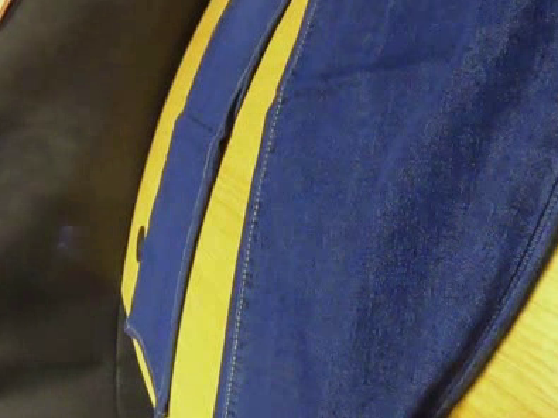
| depth of the jeans @ [407, 133] | 154 mm. |
| distance from camera to point [420, 137] | 146 mm. |
| distant one of point [112, 264], point [295, 198] | Point [112, 264]. |
| point [79, 280] camera distance | 800 mm. |
| lens-to-point [235, 245] distance | 311 mm. |
| farther from viewpoint point [96, 209] vs point [503, 400] | Point [96, 209]. |
| measured distance the jeans @ [407, 133] to point [295, 198] | 78 mm. |
